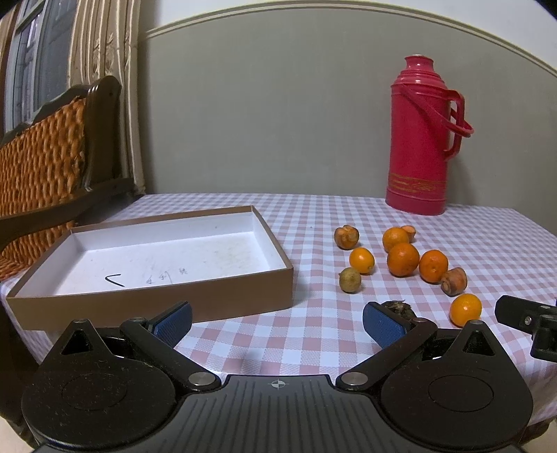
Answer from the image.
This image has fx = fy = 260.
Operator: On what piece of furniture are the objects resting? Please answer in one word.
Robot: Table
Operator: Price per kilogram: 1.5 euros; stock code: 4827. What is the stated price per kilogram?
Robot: The stated price is 1.5 euros per kilogram.
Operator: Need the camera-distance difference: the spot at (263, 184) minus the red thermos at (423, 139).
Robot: approximately 0.248 meters
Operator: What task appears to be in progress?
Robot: Picking up fruit
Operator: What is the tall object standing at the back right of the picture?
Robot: It is a red thermos with a handle.
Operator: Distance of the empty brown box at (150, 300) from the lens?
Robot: approximately 0.205 meters
